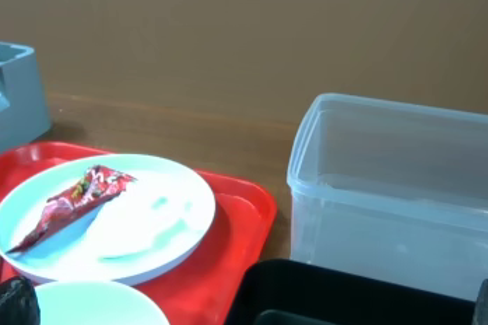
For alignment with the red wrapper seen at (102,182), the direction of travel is left.
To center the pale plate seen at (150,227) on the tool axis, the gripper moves 9.3 cm left and 16.6 cm down.
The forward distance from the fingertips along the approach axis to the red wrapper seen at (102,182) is 30.6 cm.
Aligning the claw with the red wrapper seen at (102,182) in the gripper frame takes 15.0 cm left and 15.3 cm down.
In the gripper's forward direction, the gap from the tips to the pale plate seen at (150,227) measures 25.3 cm.
